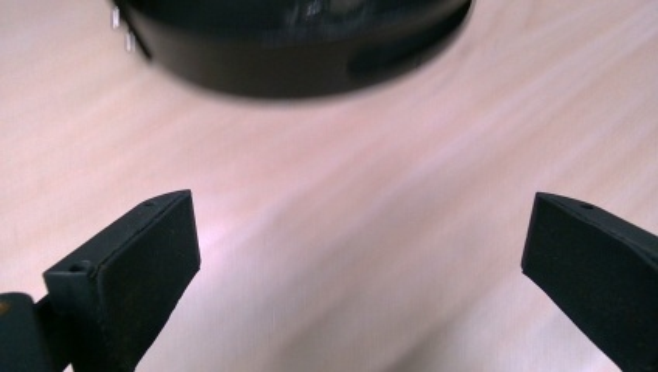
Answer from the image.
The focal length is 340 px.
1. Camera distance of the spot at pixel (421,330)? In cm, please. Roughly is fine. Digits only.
12
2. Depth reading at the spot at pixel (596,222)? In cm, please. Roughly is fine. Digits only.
7
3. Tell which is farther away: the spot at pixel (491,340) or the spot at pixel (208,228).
spot at pixel (208,228)
